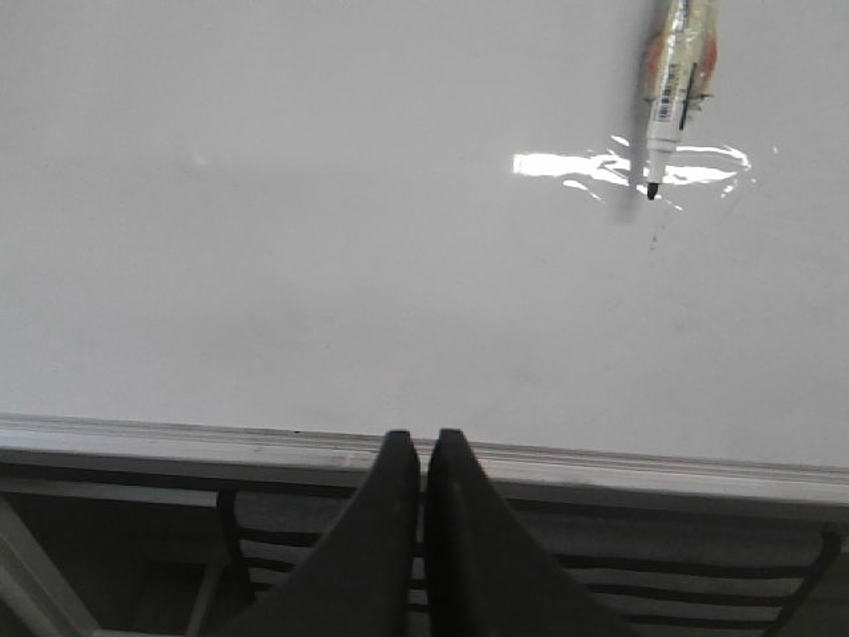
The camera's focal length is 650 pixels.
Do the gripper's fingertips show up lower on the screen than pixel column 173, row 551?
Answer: no
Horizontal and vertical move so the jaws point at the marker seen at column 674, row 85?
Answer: right: 10.6 centimeters / up: 5.6 centimeters
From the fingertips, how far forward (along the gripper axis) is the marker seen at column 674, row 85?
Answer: 18.7 centimeters
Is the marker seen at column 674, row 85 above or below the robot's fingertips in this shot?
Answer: above
